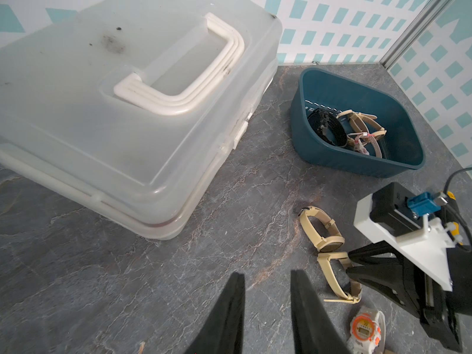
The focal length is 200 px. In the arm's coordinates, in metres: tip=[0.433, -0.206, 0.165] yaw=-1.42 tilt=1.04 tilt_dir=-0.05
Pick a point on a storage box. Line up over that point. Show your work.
Storage box: pixel (119, 100)
Going straight down, the gripper lands at: (222, 292)
Gap right in the picture ≈ -0.098 m
Gap up in the picture ≈ 0.104 m
Picture right, in the arm's axes = (cos(yaw), sin(yaw)) = (cos(-1.42), sin(-1.42)) = (0.150, -0.989)
Picture up, in the arm's axes = (-sin(yaw), cos(yaw)) = (0.989, 0.150)
Move = gap right · picture right + gap up · picture up = -0.098 · (0.150, -0.989) + 0.104 · (0.989, 0.150) = (0.088, 0.113) m
New position = tip + move = (0.433, -0.206) + (0.088, 0.113) = (0.521, -0.093) m
Distance to move = √(0.088² + 0.113²) = 0.143 m
Lined up to begin with (within 0.02 m)? 0.143 ≥ 0.02, so no
